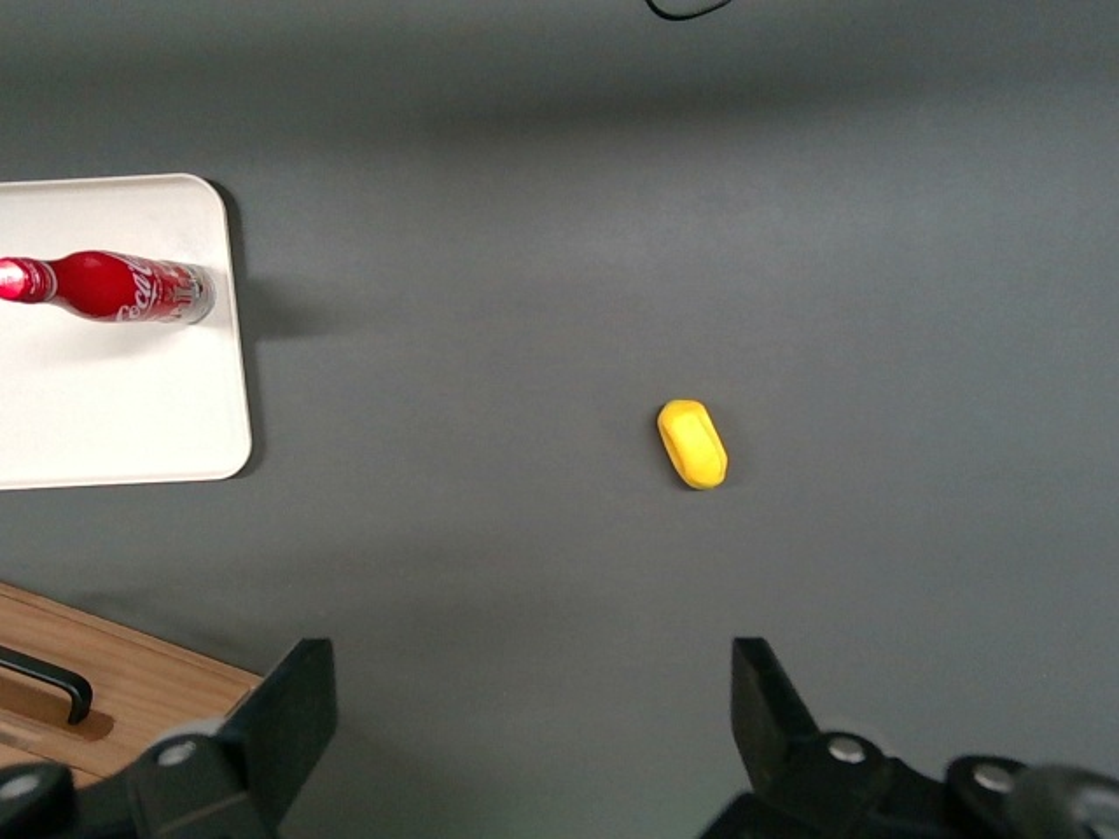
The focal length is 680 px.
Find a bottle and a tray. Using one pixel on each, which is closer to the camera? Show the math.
Bottle: pixel (95, 284), depth ≈ 46.2 cm
Tray: pixel (111, 402), depth ≈ 60.5 cm
Compare the depths: 46.2 < 60.5
Closer to the camera: bottle
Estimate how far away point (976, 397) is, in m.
0.609
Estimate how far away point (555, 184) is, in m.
0.582
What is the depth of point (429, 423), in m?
0.610
